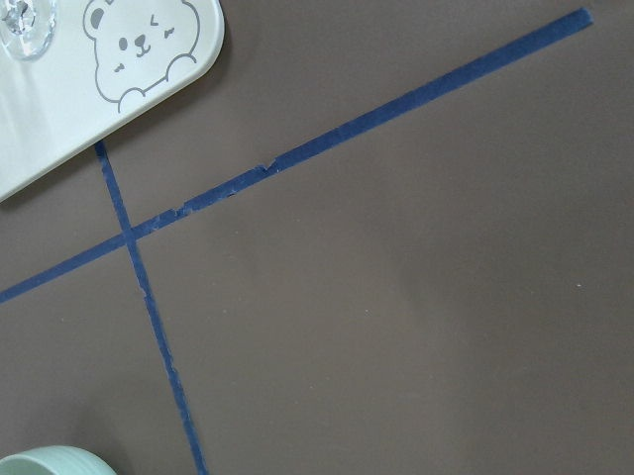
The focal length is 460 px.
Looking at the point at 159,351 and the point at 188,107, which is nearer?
the point at 188,107

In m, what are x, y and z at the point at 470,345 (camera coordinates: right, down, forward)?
(0.085, 0.061, 0.255)

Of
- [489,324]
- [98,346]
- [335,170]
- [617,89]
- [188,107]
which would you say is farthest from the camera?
[98,346]

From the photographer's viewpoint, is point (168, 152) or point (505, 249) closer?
point (505, 249)

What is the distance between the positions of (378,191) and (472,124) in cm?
6.2

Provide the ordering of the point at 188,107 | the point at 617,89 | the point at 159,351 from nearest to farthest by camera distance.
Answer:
the point at 617,89
the point at 188,107
the point at 159,351

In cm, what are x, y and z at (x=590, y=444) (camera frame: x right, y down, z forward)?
(14.0, 10.8, 23.5)

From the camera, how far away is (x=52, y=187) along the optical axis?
380 millimetres

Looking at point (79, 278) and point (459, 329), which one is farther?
point (79, 278)

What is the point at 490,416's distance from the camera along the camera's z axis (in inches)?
9.99

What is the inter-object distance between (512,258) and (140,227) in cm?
25.9

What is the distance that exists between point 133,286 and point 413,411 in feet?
0.735

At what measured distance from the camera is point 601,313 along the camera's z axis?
229 millimetres

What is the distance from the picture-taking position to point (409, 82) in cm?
25.8

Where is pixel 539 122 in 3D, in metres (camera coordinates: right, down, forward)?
(0.113, -0.058, 0.234)

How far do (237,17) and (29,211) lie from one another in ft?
0.819

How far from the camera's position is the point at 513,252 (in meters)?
0.243

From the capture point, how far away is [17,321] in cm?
41.2

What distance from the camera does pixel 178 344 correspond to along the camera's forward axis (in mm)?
338

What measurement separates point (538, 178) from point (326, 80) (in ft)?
0.437

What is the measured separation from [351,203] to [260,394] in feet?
0.479

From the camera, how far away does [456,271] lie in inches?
10.06

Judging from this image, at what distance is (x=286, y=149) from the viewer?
292 mm
